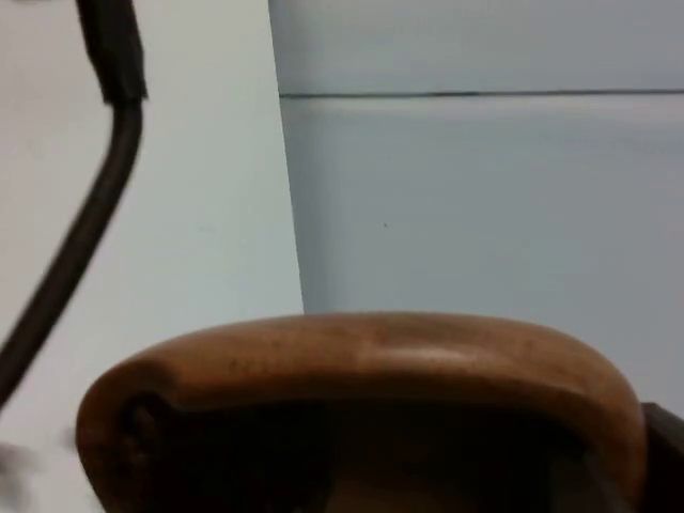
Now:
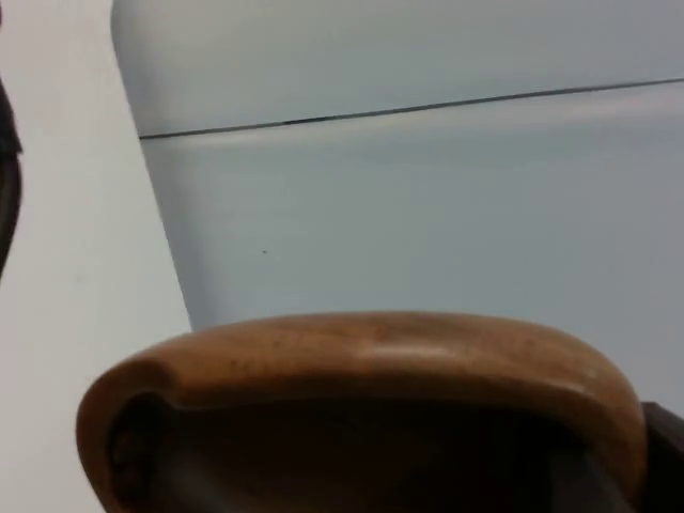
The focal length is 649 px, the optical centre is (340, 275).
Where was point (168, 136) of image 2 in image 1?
[308, 97]
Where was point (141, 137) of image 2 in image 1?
[282, 95]
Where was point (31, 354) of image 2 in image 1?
[147, 299]
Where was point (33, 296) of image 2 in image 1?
[157, 243]
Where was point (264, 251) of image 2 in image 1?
[387, 229]
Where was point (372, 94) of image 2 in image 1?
[534, 74]
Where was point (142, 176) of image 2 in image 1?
[277, 136]
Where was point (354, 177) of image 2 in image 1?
[497, 164]
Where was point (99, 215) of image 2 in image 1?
[230, 170]
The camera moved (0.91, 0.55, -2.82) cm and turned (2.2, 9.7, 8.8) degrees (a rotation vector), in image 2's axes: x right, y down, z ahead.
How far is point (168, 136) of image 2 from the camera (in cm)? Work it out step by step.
In image 1: (308, 97)
Lens distortion: small
Without the rotation = (308, 97) rotated by (-2.2, -9.7, -8.8) degrees = (171, 135)
Parallax in x = 171 - 168 = 3 px, too small to triangulate
Estimated depth ≈ 57.0 cm
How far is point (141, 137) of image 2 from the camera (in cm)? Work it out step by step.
In image 1: (282, 95)
Lens distortion: small
Without the rotation = (282, 95) rotated by (-2.2, -9.7, -8.8) degrees = (144, 136)
Parallax in x = 144 - 141 = 3 px, too small to triangulate
Estimated depth ≈ 58.1 cm
